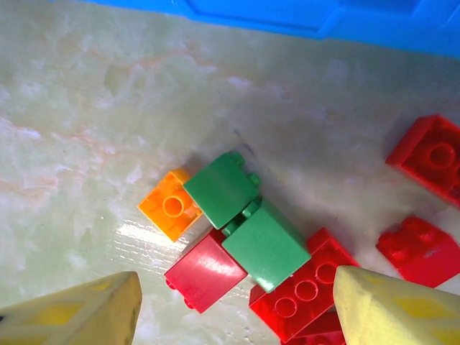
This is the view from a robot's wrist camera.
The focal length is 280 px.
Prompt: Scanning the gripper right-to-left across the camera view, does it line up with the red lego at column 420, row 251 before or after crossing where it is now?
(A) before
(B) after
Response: A

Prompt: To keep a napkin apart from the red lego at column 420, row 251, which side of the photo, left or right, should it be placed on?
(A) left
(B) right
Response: A

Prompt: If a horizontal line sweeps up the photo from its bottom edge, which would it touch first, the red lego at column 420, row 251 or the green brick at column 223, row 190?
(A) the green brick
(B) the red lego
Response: B

